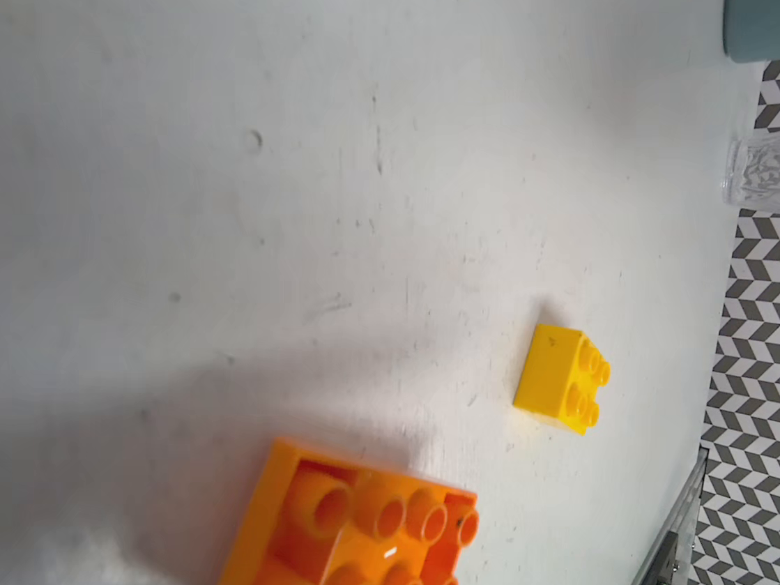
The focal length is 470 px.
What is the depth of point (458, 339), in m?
0.139
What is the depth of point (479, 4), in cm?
12.1
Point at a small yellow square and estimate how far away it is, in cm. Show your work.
Pixel: (564, 374)
Endpoints: (551, 422), (580, 332)
Apparent size = √((580 - 551)² + (422 - 332)²) = 95 px
Real size ≈ 3.2 cm
Depth = focal length · real size / apparent size = 470 · 3.2 / 95 = 15.8 cm
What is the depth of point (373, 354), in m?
0.113
